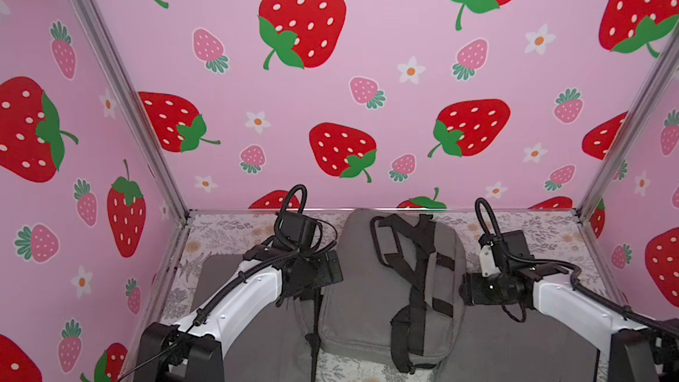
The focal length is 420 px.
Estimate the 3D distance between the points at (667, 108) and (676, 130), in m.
0.063
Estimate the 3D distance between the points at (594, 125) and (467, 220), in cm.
39.5
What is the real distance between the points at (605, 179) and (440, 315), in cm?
62.4
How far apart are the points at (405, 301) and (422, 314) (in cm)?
5.3
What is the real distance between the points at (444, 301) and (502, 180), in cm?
43.6
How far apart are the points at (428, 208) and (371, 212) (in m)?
0.206
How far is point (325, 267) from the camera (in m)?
0.838
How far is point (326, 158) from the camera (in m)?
1.144
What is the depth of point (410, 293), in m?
0.991
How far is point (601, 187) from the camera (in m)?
1.180
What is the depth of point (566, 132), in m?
1.080
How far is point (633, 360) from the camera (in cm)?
47.8
